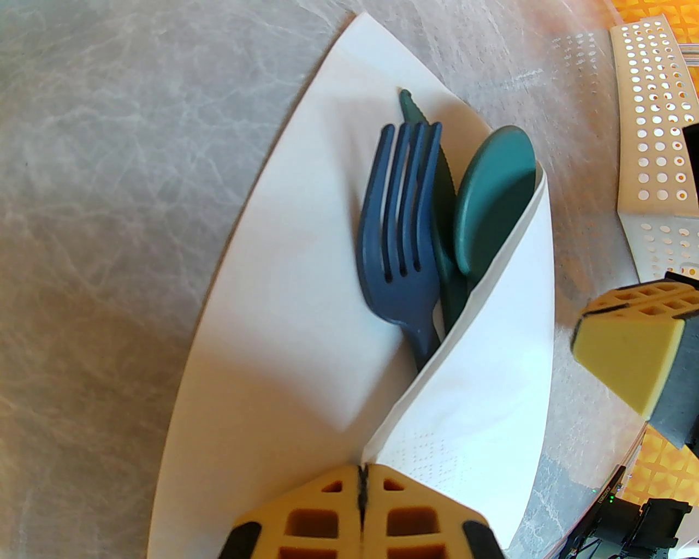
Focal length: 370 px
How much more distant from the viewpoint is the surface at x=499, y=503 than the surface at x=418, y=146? 0.042 m
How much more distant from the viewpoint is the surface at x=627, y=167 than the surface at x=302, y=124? 0.115 m
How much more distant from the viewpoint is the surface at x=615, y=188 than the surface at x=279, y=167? 0.122 m
